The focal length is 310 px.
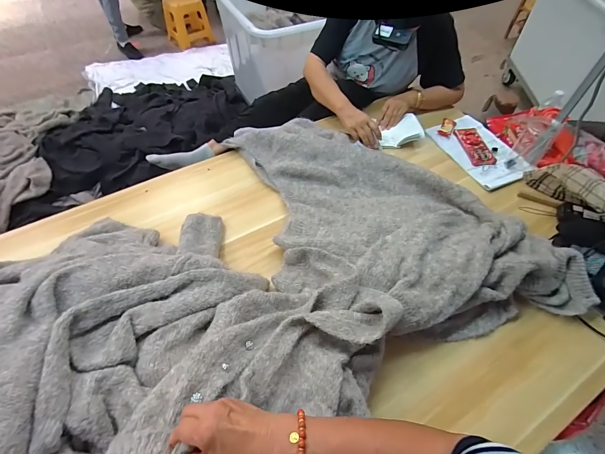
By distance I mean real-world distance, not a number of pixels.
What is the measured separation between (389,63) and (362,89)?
0.120 metres

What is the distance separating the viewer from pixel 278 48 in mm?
1397

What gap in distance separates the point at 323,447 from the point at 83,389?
0.347m

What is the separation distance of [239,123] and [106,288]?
2.996 ft

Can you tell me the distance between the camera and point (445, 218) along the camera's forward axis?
73.2 cm

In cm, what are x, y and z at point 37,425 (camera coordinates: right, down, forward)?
(-33.4, 25.0, 38.7)

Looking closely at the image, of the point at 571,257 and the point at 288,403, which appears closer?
the point at 288,403

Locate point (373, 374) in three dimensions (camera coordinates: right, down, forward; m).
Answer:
(0.135, 0.280, 0.582)

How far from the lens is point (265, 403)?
0.458 meters

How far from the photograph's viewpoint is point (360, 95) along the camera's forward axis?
1125 millimetres

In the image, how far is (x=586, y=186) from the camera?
2.404ft

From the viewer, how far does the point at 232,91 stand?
78.04 inches

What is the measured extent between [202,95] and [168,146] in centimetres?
60.4

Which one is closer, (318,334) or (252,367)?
(252,367)

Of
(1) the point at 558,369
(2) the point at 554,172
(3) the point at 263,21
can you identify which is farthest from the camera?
(3) the point at 263,21

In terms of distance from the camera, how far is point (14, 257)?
2.252 ft

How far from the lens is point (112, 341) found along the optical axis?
0.476 metres

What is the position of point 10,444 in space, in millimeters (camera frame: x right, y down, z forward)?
(-344, 257, 362)

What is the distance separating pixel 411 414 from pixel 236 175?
725mm

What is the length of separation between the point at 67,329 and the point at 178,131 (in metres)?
1.631

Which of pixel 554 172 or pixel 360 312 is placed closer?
pixel 360 312

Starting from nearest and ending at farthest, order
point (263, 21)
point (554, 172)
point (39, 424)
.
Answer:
point (39, 424), point (554, 172), point (263, 21)

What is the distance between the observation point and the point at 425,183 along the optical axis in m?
0.849
